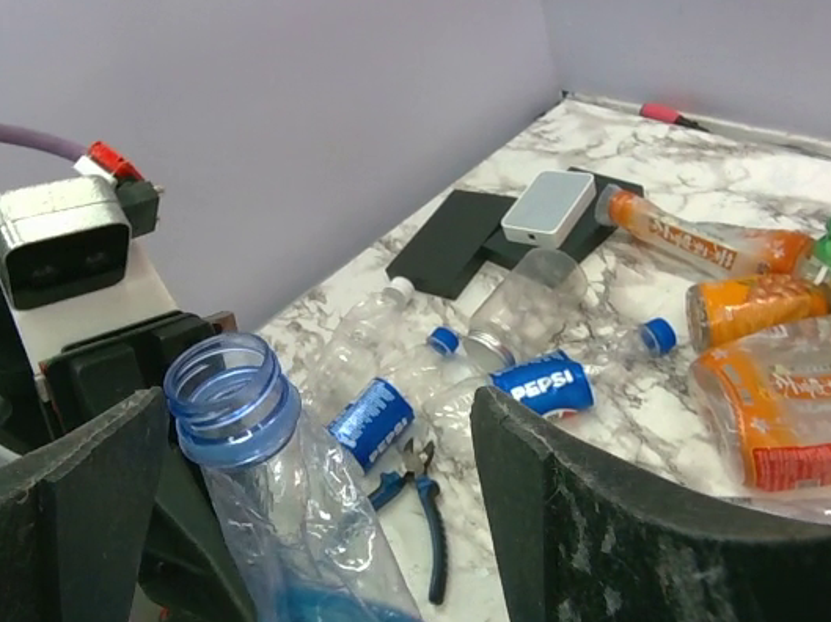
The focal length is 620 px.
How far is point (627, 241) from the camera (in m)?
0.670
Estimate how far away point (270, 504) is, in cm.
15.5
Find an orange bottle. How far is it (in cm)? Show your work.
Pixel: (732, 253)
Edges: (596, 214), (800, 265)
Apparent size = sqrt((800 - 596)**2 + (265 - 214)**2) = 210 px
Physical size ~ 18.6 cm
Distance from the camera = focal length * physical size / apparent size = 620 * 18.6 / 210 = 54.9 cm
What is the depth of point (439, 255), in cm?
74.3
